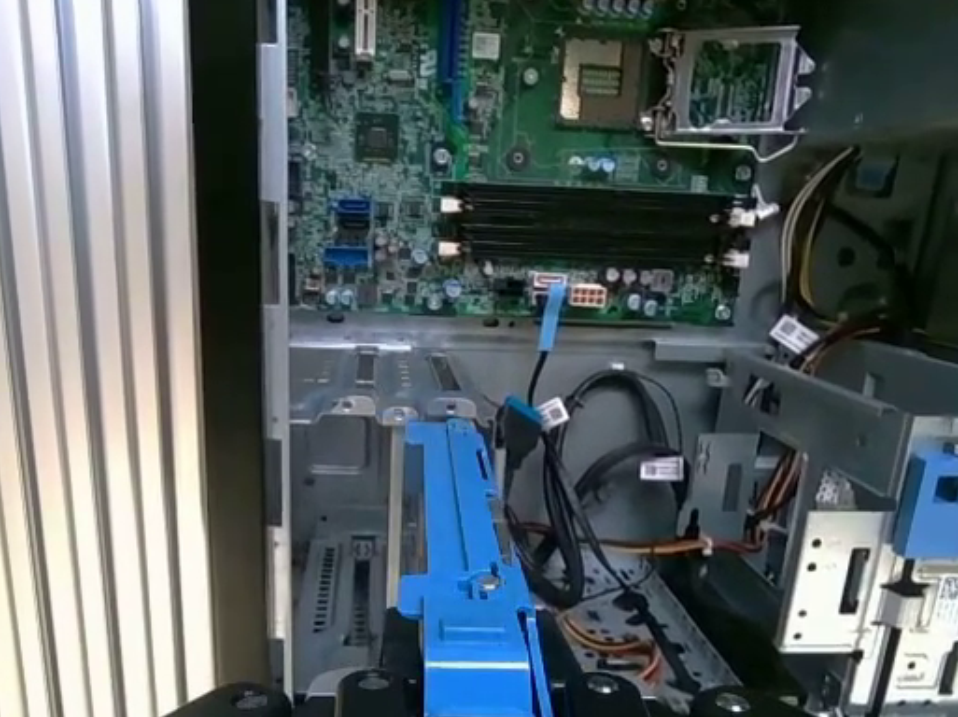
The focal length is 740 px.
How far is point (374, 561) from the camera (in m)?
0.405
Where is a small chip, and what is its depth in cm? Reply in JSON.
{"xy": [376, 131], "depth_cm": 36.2}
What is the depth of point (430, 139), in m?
0.366
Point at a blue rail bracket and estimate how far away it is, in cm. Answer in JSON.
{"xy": [488, 716], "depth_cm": 11.4}
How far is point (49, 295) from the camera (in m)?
0.394
